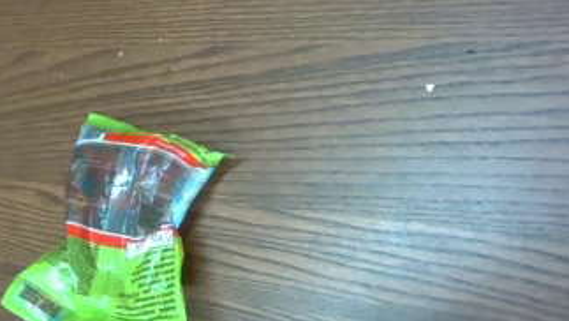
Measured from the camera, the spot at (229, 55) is 43.8 centimetres away.
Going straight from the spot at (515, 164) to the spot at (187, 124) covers 22.3 centimetres.
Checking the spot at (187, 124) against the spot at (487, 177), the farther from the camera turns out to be the spot at (187, 124).
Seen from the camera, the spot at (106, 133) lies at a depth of 42.5 centimetres.
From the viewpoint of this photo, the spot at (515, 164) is 37.8 centimetres away.
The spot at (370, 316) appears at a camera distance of 38.2 centimetres.
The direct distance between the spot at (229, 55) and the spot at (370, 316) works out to 21.2 centimetres.
